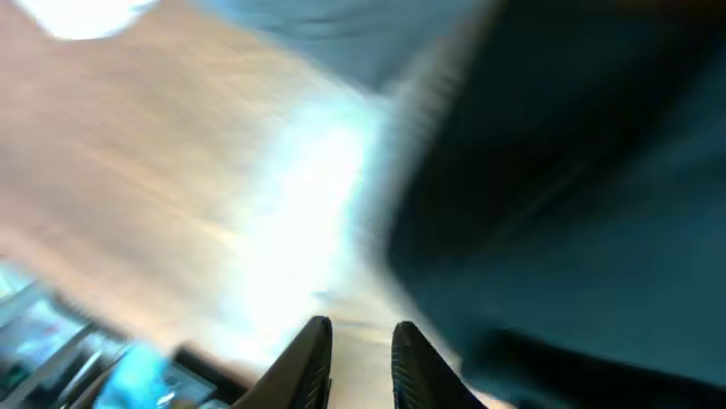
**Question:** Estimate depth: the grey garment at (359, 35). No need to be exact. Don't use digits.
**Answer:** Fifteen centimetres.

**Question:** What's the left-right and up-down distance between where the gripper is pointing and the grey garment at (359, 35)? No need to be exact. Don't use digits.
**Answer:** Left zero centimetres, up seven centimetres.

